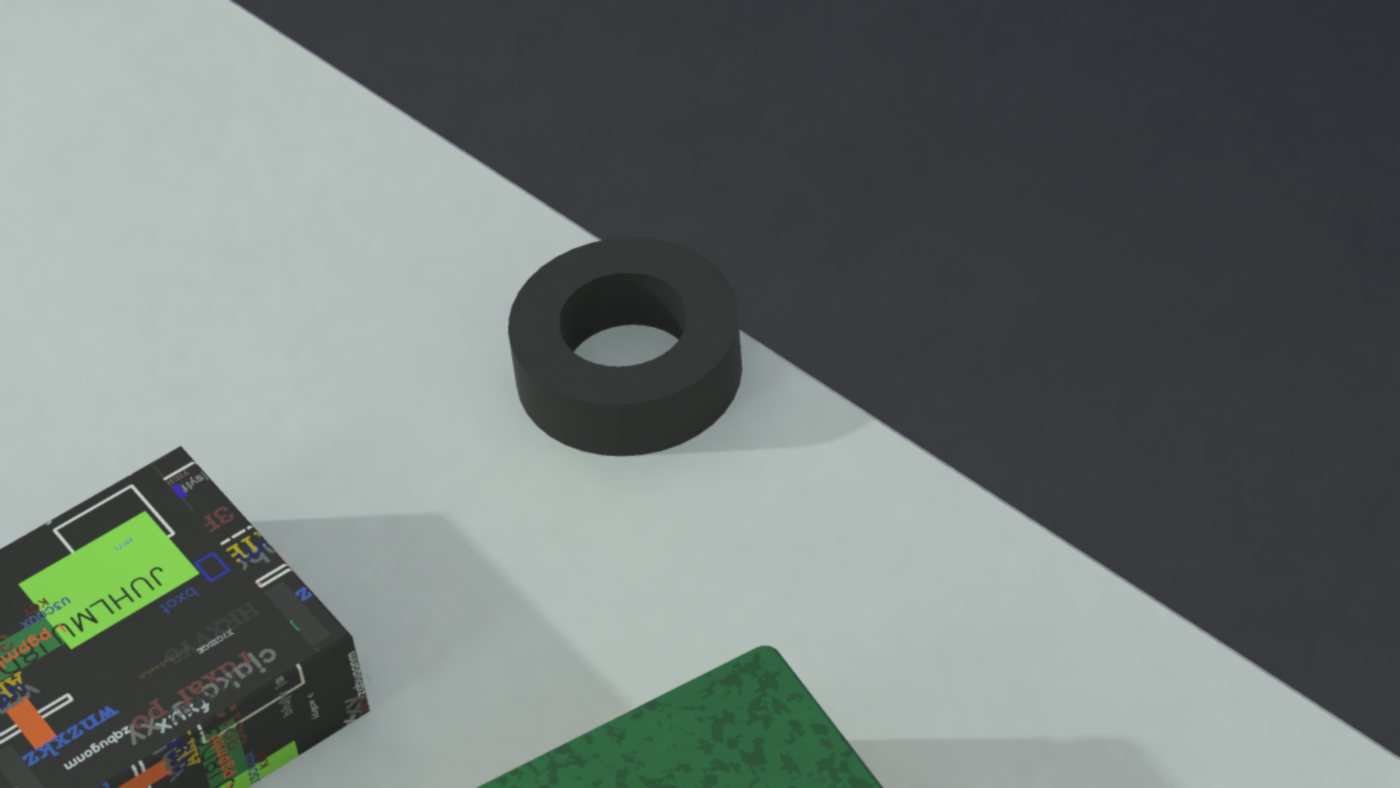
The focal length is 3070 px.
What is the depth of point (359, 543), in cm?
74.0
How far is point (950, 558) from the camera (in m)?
0.726
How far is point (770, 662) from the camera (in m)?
0.663
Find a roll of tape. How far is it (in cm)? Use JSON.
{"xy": [637, 392], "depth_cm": 74.2}
